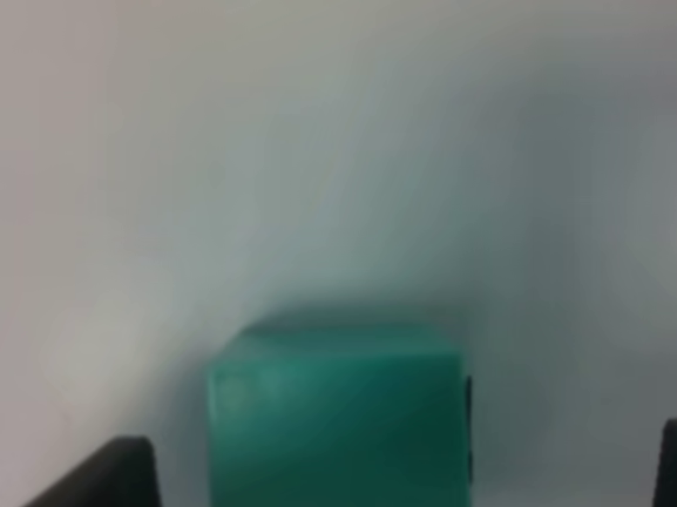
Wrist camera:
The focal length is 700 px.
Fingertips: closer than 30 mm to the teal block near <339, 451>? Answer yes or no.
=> yes
